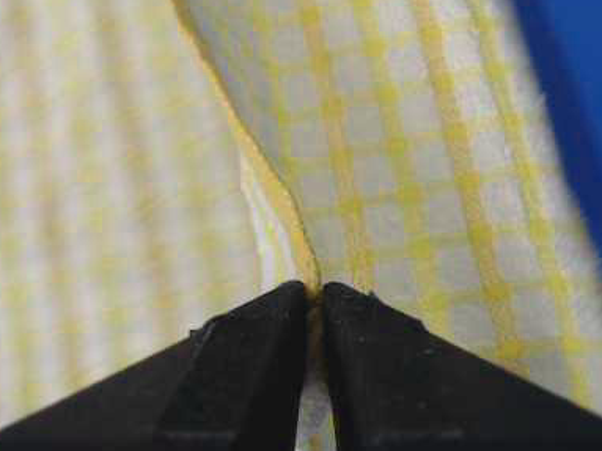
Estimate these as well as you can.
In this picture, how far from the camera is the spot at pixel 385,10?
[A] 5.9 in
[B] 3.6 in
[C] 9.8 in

C

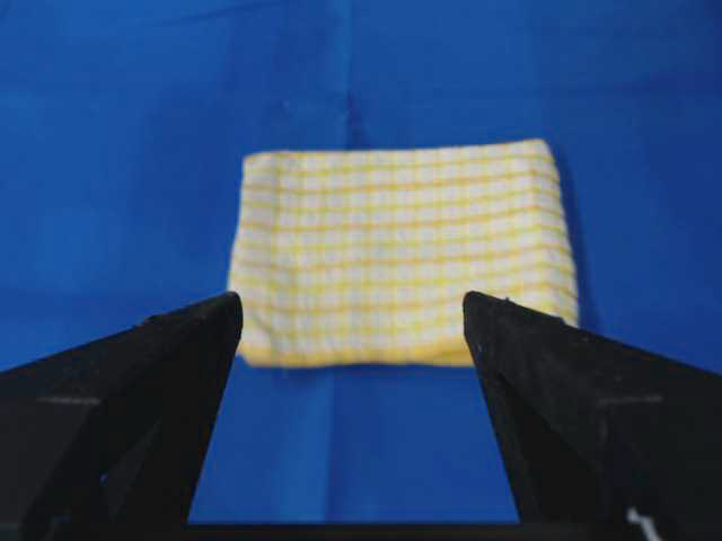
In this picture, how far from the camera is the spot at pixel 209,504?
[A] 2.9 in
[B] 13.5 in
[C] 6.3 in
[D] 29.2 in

B

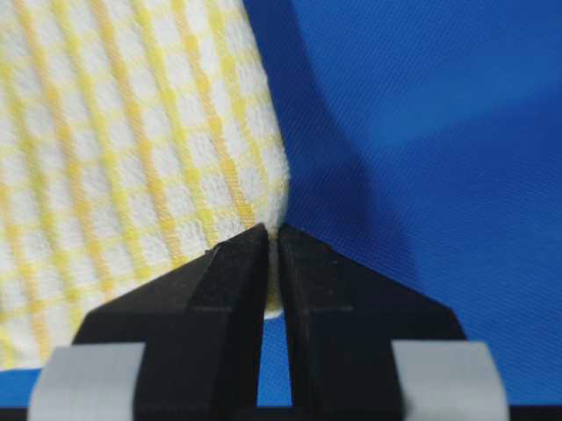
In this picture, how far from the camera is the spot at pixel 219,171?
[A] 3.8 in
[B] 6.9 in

B

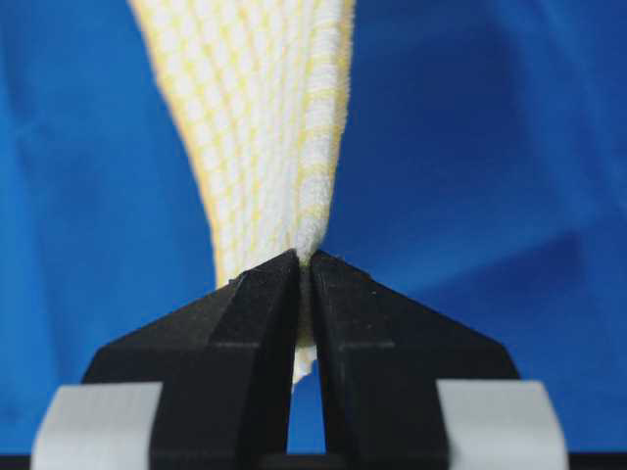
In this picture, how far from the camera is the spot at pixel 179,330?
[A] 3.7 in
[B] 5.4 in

A

